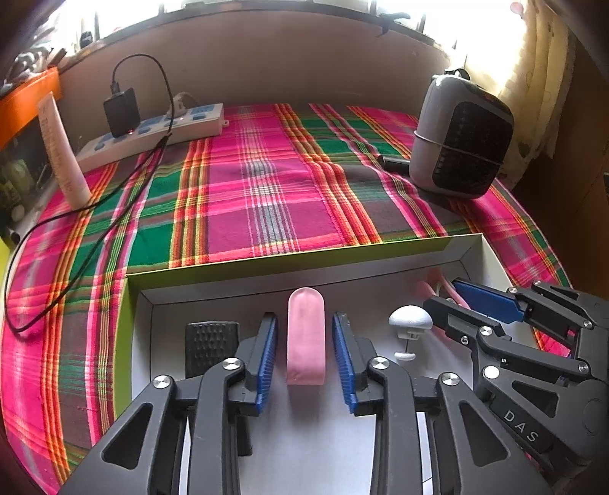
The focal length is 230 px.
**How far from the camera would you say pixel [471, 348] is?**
Approx. 91mm

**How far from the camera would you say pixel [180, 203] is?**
Approx. 179mm

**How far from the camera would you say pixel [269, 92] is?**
Approx. 362mm

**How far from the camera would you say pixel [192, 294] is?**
Approx. 122mm

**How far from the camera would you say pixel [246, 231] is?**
Approx. 166mm

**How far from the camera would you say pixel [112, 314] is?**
Approx. 117mm

